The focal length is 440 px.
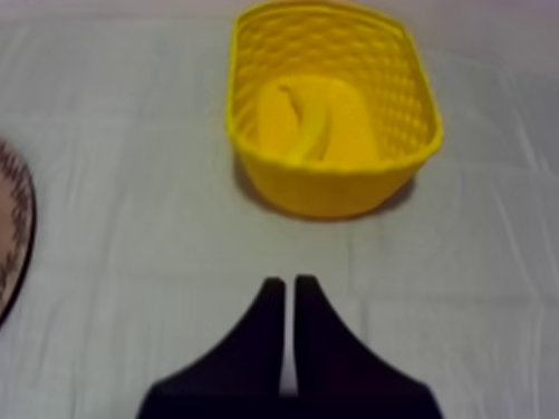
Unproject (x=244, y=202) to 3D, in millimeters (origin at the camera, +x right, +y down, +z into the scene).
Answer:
(-32, -7, 404)

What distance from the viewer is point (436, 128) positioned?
0.33m

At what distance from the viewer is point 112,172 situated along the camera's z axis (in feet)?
1.34

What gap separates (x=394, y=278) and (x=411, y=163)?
11.8 cm

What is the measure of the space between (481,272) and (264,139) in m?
0.25

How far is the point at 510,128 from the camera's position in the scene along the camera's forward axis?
0.49m

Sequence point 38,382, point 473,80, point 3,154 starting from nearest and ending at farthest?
point 38,382 < point 3,154 < point 473,80

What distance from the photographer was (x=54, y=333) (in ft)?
1.06

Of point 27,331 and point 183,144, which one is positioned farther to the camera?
point 183,144

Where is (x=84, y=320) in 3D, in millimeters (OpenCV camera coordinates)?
(-166, 93, 333)

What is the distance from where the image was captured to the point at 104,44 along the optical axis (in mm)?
505

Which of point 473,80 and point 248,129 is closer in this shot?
point 248,129

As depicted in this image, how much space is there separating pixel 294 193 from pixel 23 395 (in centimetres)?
28.8

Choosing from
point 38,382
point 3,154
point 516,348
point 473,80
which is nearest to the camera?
point 38,382

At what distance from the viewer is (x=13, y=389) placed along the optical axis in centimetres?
29.4

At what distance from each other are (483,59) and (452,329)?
412 millimetres

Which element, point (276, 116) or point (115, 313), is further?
point (276, 116)

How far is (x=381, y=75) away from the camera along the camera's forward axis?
447 mm

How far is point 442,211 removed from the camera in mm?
418

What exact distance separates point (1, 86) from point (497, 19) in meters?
0.67

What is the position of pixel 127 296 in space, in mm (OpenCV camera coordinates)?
(-130, 74, 348)

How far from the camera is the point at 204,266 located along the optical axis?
0.37 meters

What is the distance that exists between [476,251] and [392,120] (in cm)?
15.8
